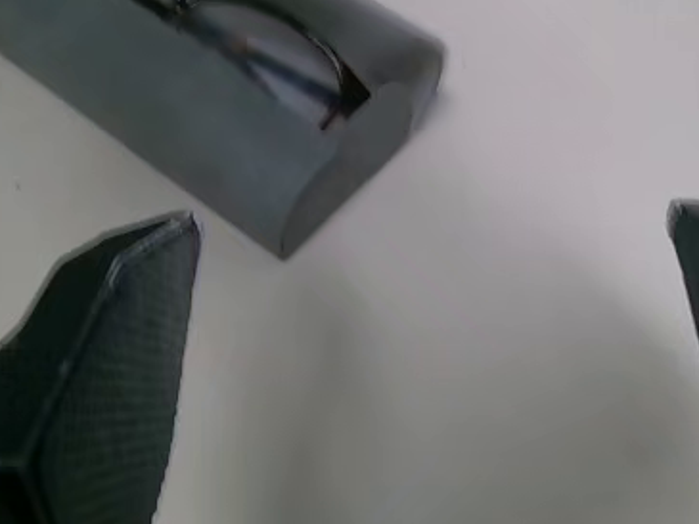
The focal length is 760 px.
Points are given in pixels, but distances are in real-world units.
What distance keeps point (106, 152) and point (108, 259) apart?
12.2cm

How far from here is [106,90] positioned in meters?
0.18

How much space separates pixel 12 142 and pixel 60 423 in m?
0.15

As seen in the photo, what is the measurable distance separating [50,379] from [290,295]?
10.9cm

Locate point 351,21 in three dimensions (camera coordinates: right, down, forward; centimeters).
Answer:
(0.1, -7.2, 22.2)

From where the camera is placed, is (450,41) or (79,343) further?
(450,41)

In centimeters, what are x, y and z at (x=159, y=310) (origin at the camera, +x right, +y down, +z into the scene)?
(-2.1, 0.5, 8.6)

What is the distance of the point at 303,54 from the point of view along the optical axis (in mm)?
213

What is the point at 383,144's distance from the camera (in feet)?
0.64

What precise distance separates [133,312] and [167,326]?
0.042 ft

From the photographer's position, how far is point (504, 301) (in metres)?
0.18

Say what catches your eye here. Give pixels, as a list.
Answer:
- wire-framed glasses (203, 4)

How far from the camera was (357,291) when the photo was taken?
174 mm

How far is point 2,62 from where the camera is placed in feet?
0.67

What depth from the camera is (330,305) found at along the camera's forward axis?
0.17 meters

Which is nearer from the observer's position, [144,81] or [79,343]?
[79,343]

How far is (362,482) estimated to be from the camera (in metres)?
0.15
